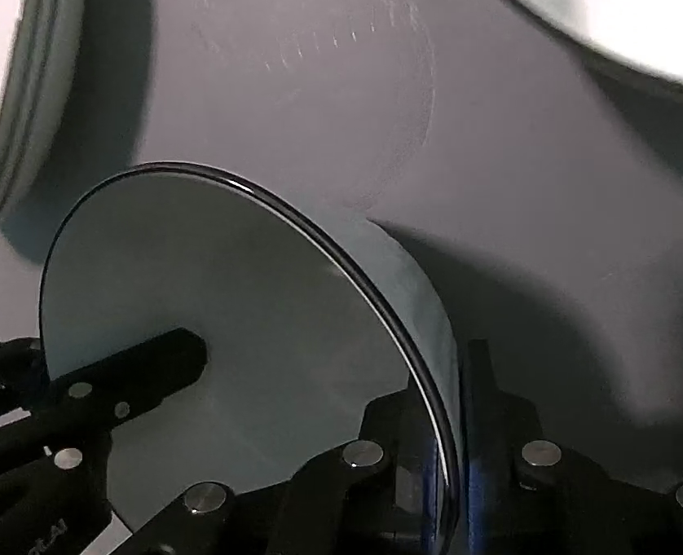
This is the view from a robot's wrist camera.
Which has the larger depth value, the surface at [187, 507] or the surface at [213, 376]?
surface at [213, 376]
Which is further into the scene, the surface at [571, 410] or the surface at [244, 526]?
surface at [571, 410]
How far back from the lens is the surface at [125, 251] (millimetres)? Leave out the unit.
118
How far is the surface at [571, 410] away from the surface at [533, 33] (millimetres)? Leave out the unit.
98
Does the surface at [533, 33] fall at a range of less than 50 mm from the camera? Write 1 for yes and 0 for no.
0
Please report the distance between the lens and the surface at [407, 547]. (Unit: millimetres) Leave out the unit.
68
